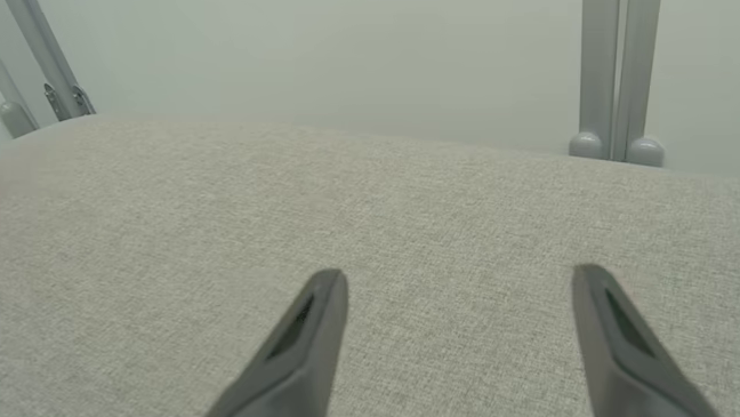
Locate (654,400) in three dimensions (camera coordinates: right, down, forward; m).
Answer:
(0.040, 0.027, 0.073)

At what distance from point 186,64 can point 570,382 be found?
0.898m

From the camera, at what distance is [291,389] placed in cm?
8.2

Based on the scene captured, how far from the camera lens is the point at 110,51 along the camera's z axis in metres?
1.057

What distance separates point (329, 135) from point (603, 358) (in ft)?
1.289

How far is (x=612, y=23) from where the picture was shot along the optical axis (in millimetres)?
570

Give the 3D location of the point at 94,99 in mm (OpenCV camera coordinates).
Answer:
(-529, -208, 1169)

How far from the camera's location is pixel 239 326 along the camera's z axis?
10.64 inches

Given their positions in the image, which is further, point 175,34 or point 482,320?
point 175,34

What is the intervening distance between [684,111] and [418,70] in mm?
323

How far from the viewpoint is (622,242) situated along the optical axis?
0.271m

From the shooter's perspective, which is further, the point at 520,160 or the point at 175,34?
the point at 175,34

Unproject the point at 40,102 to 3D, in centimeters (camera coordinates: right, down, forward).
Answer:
(-63.4, -20.4, 117.8)

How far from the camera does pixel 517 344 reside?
226 millimetres

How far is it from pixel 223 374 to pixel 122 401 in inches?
1.69

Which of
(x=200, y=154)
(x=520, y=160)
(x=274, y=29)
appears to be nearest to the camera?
(x=520, y=160)

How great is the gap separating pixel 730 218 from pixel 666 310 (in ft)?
0.293

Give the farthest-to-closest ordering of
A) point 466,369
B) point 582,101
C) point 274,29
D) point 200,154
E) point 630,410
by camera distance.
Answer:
point 274,29 → point 582,101 → point 200,154 → point 466,369 → point 630,410

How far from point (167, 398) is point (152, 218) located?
157 mm

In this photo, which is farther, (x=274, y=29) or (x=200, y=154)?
(x=274, y=29)

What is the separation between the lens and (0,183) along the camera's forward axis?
1.598ft

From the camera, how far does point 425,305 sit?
256mm

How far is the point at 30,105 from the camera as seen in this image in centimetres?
116.8
